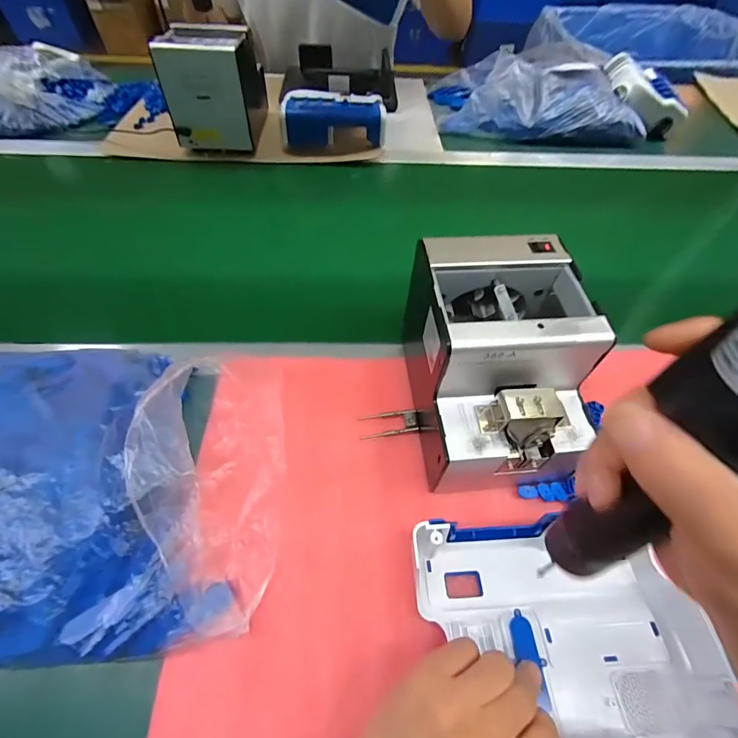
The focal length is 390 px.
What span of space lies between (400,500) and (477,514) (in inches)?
2.65

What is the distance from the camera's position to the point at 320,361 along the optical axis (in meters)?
0.402

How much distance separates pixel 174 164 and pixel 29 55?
1.093ft

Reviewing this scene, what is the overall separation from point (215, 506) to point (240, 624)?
0.307 ft

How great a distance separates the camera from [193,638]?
0.922ft

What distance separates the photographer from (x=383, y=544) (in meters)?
0.333

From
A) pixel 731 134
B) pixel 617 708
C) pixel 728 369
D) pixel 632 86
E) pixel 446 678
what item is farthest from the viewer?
pixel 731 134

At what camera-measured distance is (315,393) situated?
1.282 feet

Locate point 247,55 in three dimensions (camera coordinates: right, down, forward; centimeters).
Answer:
(-19.6, -50.8, 63.8)

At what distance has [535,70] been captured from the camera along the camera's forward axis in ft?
2.436

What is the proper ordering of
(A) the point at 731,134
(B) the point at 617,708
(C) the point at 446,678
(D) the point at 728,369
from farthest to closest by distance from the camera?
(A) the point at 731,134, (B) the point at 617,708, (C) the point at 446,678, (D) the point at 728,369

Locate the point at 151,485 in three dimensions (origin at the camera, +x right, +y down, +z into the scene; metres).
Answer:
(-0.159, 0.085, 0.288)

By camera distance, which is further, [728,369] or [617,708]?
[617,708]

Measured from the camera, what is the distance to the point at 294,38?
862mm

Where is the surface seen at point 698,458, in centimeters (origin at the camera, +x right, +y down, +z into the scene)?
(10.7, 2.9, 12.8)

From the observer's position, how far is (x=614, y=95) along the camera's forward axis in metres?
0.744

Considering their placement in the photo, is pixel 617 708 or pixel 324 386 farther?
pixel 324 386

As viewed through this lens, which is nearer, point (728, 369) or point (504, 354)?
point (728, 369)

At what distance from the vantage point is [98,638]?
0.269 m

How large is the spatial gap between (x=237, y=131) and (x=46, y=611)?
67.3cm

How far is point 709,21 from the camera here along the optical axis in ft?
3.999

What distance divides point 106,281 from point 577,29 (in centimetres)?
158.3

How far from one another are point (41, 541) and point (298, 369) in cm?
23.0
